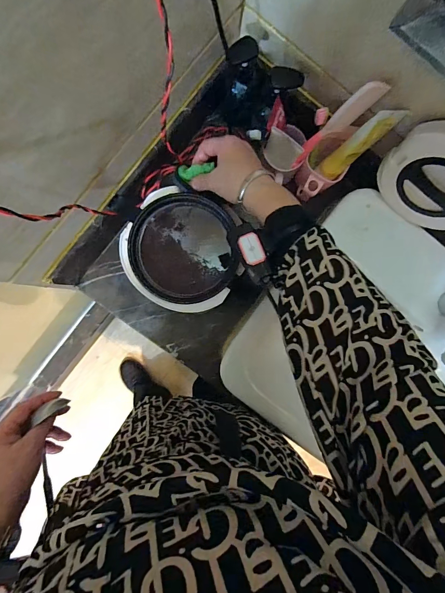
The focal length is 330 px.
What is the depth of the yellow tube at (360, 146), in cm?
52.5
